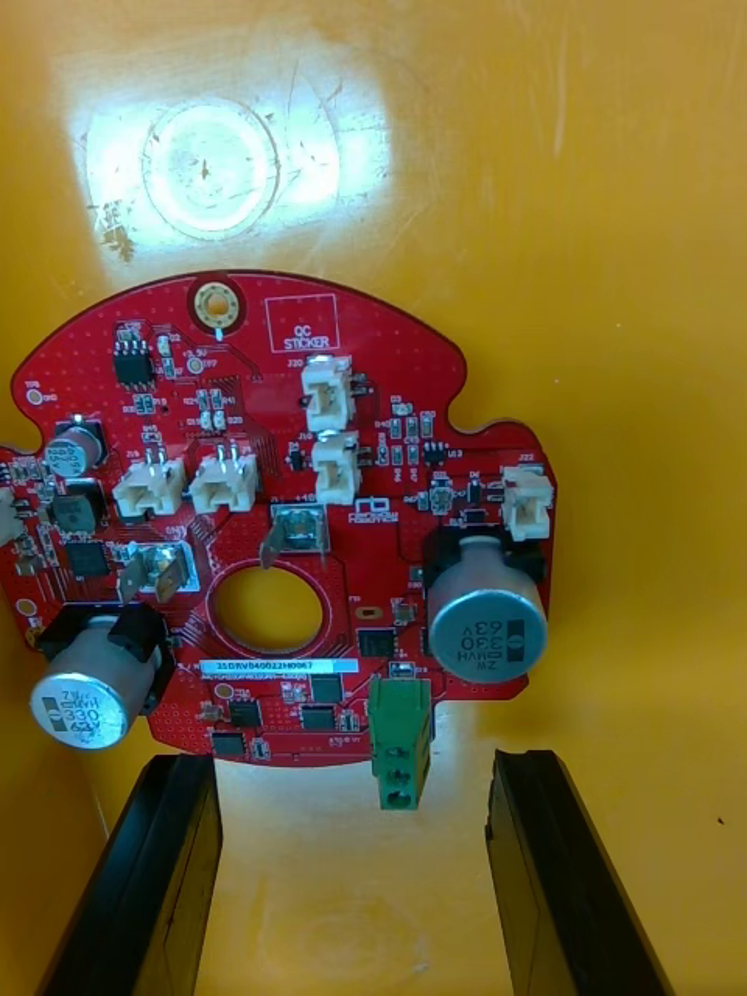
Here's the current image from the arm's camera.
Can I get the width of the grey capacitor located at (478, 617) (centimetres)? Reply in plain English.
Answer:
The physical width of the grey capacitor located at (478, 617) comes out to 1.5 centimeters.
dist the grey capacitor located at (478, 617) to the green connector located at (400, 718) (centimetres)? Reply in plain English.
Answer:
Between the grey capacitor located at (478, 617) and the green connector located at (400, 718), the distance is 3.0 centimeters.
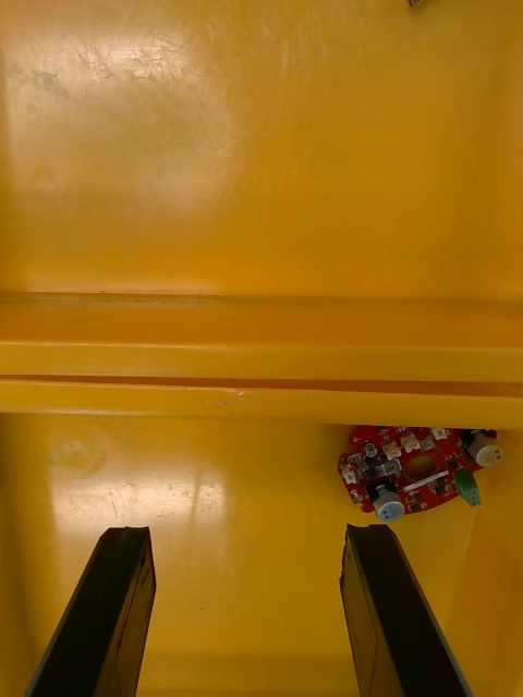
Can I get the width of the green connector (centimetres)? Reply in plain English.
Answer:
The physical width of the green connector comes out to 1.1 centimeters.
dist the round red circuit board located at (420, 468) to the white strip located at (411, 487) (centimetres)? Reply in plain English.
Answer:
Between the round red circuit board located at (420, 468) and the white strip located at (411, 487), the distance is 1.3 centimeters.
